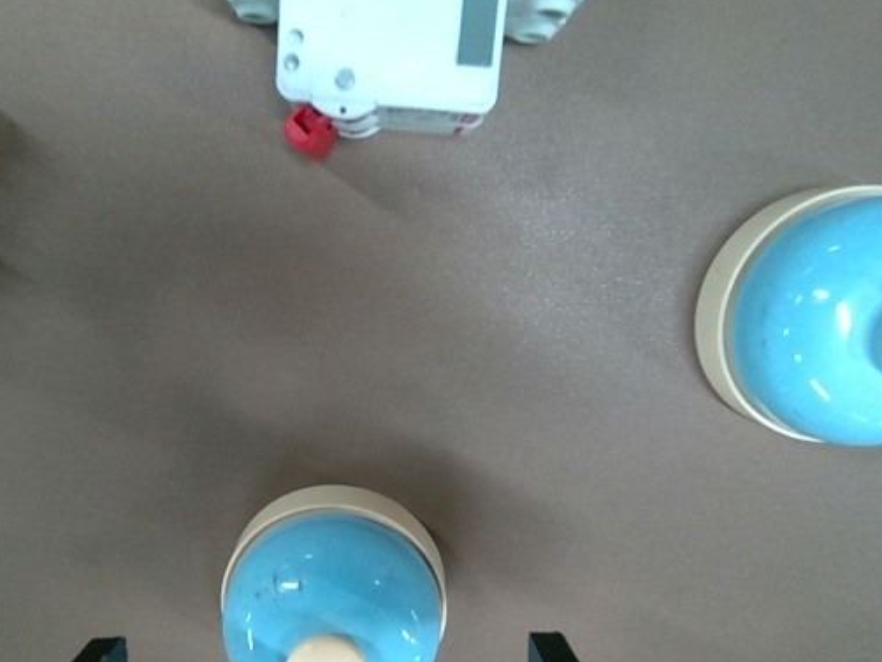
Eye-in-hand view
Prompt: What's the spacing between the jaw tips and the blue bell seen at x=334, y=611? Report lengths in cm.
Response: The gap is 0.9 centimeters.

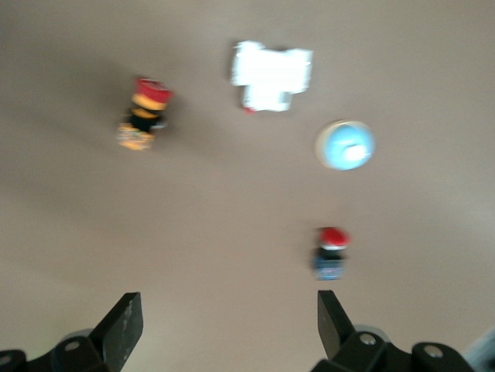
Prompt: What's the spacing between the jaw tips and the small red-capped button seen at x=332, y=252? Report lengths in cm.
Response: The gap is 31.7 centimeters.

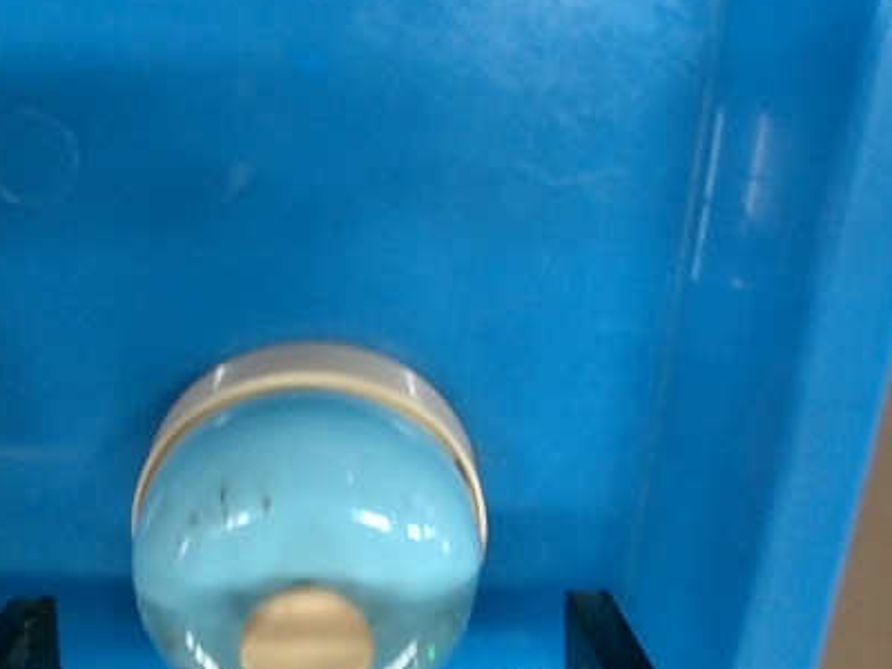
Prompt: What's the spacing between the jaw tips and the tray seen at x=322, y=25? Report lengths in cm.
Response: The gap is 10.6 centimeters.

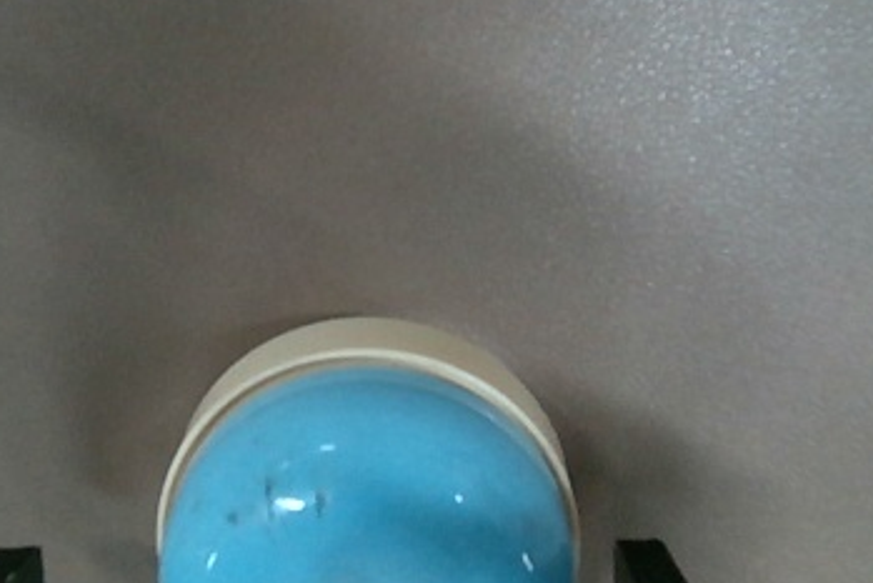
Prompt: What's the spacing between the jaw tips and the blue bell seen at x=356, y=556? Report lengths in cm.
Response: The gap is 4.9 centimeters.

